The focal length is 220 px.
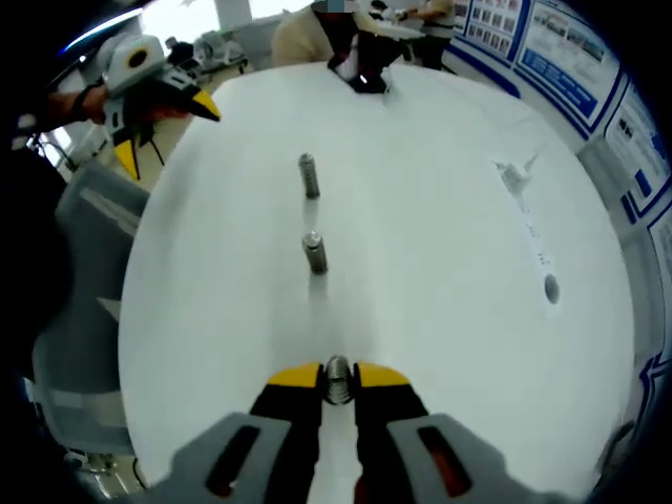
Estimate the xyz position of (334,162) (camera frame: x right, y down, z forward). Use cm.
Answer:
(-0.7, -12.5, 26.3)

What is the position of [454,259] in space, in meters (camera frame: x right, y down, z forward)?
(0.120, -0.001, 0.210)

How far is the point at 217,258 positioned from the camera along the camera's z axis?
21.2 cm

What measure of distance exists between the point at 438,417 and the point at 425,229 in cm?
20.0

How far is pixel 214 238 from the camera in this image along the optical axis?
0.222 metres

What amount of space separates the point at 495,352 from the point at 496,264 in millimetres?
100

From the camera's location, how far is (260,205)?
0.237 metres

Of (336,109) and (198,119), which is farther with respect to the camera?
(198,119)

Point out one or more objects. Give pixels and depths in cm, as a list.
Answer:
- spring [336,370]: 10.5 cm

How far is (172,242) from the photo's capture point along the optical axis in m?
0.221

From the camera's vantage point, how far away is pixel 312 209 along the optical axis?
23.4 centimetres

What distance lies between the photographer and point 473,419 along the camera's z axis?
0.145 metres

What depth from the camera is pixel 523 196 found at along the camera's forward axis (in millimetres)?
250

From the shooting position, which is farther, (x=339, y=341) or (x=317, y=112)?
(x=317, y=112)

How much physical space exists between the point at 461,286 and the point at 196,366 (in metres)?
0.280

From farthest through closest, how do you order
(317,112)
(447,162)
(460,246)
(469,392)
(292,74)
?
(292,74) → (317,112) → (447,162) → (460,246) → (469,392)

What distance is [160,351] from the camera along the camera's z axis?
17.0cm

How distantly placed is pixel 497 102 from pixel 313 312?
74.5cm
